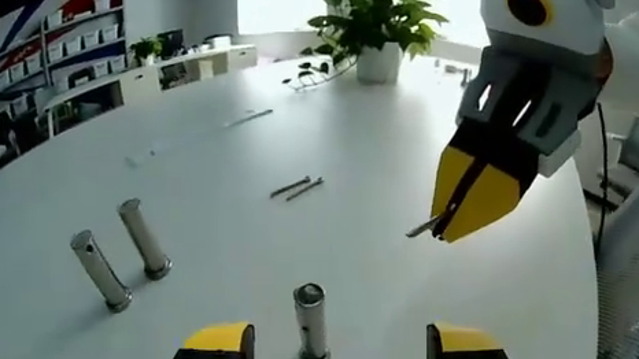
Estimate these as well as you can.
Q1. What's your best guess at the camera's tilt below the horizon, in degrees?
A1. 30°

